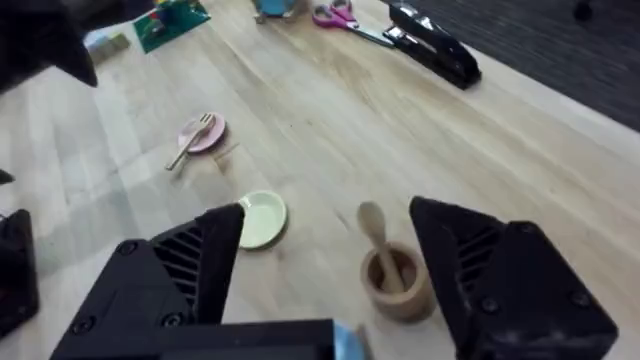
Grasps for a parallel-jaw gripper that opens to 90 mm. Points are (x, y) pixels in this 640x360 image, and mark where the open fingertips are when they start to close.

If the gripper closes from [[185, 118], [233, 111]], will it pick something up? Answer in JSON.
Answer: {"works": false, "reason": "slips"}

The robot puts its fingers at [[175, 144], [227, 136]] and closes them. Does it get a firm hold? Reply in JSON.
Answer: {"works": true}

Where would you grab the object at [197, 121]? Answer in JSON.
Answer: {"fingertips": [[176, 142], [226, 136]]}

